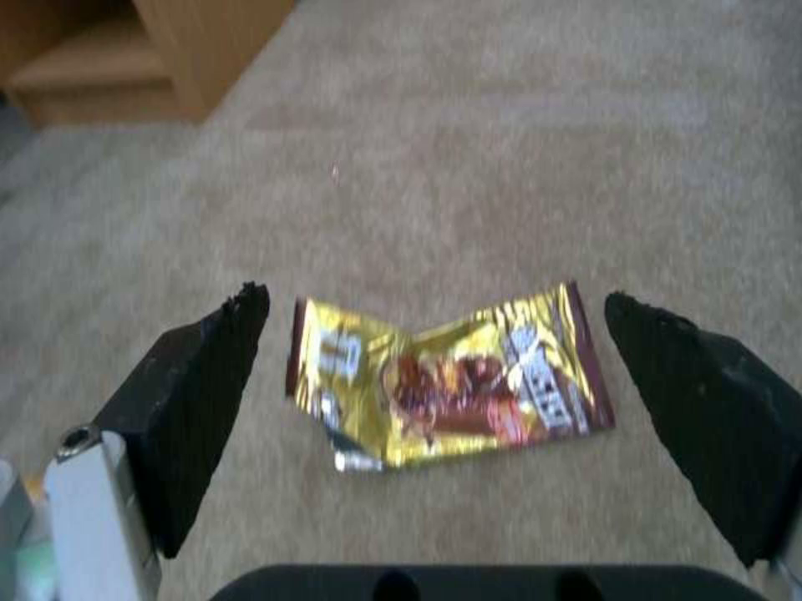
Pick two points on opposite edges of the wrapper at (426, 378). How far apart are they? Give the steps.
Physical size: about 19.7 cm
Edge pixels: (285, 387), (600, 369)
Size in the image = sqrt((600 - 285)^2 + (387 - 369)^2) = 316 px
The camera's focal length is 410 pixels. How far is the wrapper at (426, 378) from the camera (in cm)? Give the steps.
Depth = focal length * physical size / size in the image = 410 * 19.7 / 316 = 25.6 cm
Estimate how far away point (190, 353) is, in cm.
8.8
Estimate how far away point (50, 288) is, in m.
0.45
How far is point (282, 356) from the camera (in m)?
0.33
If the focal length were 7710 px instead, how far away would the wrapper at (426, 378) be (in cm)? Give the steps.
Depth = focal length * physical size / size in the image = 7710 * 19.7 / 316 = 480.7 cm
